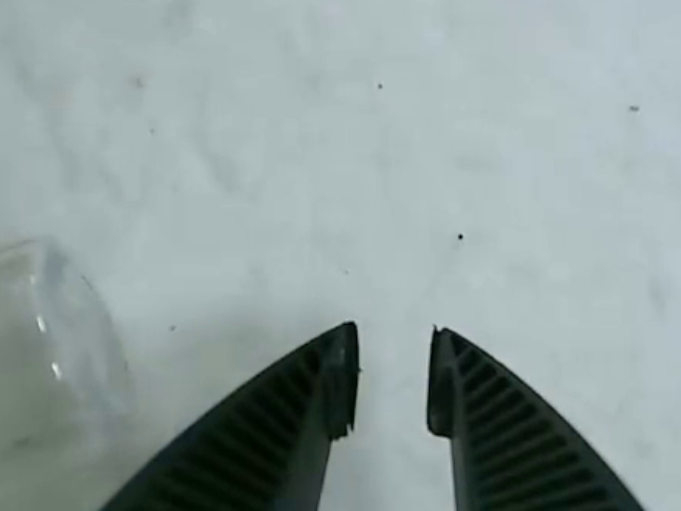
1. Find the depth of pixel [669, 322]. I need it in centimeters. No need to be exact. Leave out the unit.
15
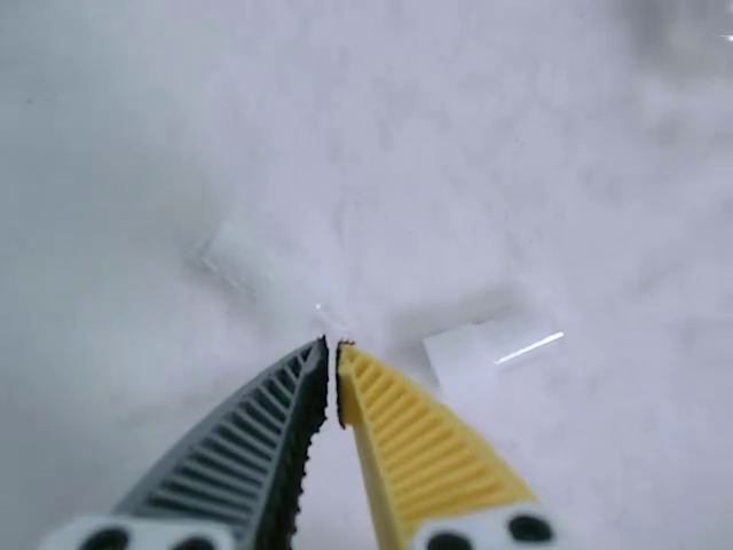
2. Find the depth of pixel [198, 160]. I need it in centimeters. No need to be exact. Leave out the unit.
16
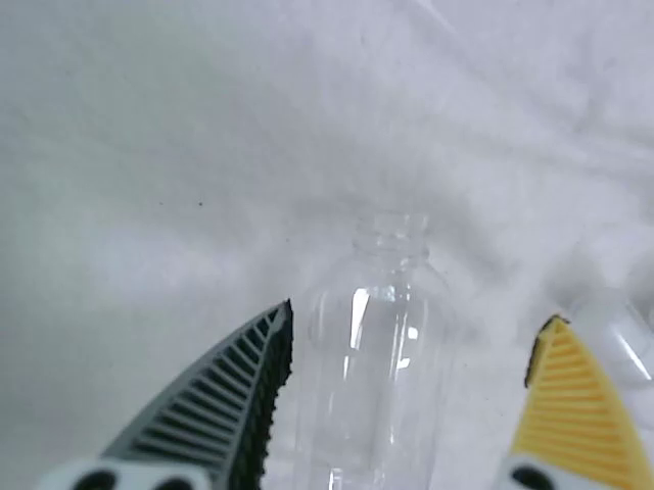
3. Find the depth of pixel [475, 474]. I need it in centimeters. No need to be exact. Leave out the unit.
17
